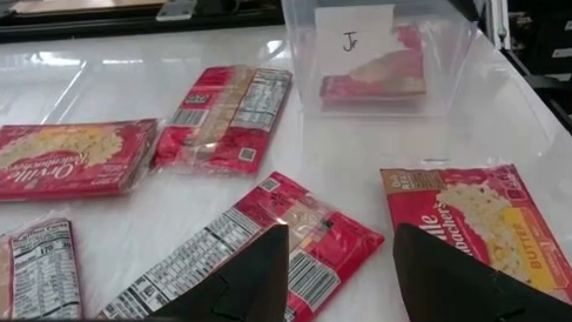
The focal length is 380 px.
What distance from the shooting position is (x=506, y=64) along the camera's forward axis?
0.421 meters

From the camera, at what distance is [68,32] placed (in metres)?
0.576

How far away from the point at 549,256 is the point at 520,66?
0.293 meters

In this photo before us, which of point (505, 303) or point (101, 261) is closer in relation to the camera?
point (505, 303)

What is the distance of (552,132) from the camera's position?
0.329m

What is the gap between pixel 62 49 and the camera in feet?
1.814

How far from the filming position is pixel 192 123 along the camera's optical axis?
37.2 cm

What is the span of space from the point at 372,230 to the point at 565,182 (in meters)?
0.164

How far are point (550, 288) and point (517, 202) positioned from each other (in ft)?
0.218

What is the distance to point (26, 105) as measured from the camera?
17.65 inches

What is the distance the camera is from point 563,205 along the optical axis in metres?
0.268

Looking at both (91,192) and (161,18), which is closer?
(91,192)

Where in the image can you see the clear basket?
(381, 35)

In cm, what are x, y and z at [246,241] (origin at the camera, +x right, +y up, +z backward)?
(-2.7, -5.5, -25.9)

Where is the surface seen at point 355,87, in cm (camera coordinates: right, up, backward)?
(6.3, 6.6, -34.7)

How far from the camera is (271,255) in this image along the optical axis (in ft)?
0.270

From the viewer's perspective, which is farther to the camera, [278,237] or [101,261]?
[101,261]

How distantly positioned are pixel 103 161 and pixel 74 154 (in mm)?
33
